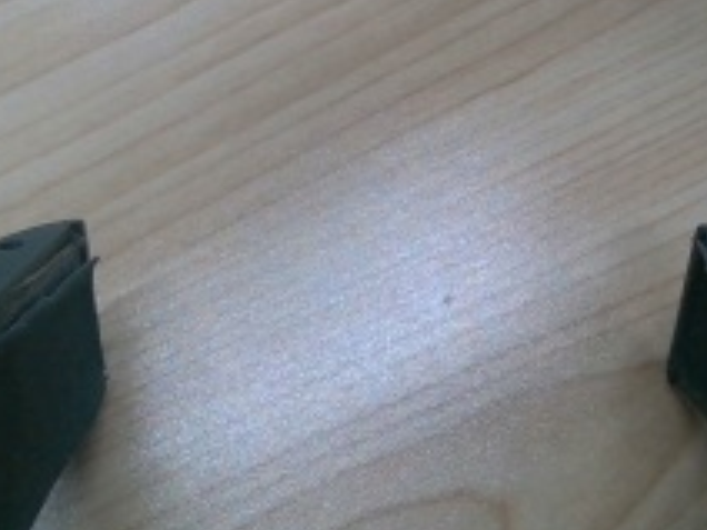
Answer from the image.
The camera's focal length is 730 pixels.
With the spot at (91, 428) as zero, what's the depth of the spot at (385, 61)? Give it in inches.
1 inch
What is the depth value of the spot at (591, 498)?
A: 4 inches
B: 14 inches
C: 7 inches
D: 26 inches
A
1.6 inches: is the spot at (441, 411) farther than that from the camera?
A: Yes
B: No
A
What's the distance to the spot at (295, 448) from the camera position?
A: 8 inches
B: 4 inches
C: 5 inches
B
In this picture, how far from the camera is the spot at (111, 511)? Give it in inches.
4 inches
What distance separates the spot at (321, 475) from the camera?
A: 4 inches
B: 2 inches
A
